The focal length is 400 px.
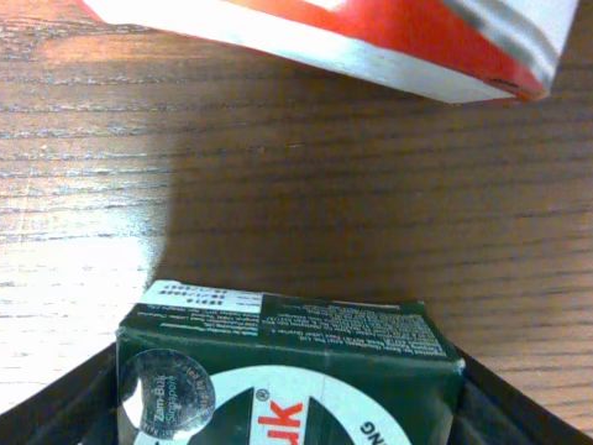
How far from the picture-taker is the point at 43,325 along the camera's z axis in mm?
95

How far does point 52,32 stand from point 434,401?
10.4 cm

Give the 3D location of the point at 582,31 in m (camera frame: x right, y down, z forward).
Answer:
(0.060, -0.040, 0.085)

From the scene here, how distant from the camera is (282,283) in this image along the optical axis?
9.5cm

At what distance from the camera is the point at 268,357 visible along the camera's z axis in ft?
0.238

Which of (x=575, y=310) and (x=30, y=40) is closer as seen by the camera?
(x=30, y=40)

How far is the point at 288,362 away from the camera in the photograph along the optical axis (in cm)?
7.3

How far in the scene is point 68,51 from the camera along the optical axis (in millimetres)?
80

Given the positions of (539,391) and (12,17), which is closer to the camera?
(12,17)

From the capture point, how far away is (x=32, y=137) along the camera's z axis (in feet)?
0.276

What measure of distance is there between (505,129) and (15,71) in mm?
105

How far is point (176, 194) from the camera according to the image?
0.290ft

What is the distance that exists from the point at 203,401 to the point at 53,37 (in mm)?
78

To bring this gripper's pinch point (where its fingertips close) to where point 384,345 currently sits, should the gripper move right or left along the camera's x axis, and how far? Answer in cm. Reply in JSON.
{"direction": "right", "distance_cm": 2.1}

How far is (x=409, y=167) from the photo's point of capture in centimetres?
9.0

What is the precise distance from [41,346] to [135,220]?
0.136 feet

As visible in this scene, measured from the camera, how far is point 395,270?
95mm

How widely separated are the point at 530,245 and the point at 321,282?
50 millimetres

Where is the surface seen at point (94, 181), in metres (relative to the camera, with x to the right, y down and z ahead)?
(-0.045, -0.009, 0.088)

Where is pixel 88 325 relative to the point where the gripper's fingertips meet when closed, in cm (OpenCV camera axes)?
(-4.7, -0.9, 0.1)

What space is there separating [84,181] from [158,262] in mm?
25

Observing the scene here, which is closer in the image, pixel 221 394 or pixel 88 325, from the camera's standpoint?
pixel 221 394

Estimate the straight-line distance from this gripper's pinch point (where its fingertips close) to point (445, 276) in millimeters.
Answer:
45

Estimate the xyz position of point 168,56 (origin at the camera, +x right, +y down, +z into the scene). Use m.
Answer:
(-0.026, -0.034, 0.081)
